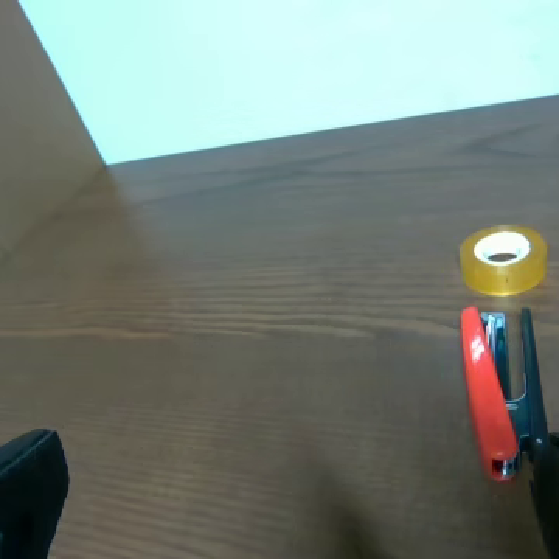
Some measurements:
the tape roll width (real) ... 5.3 centimeters
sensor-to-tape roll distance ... 34.2 centimeters
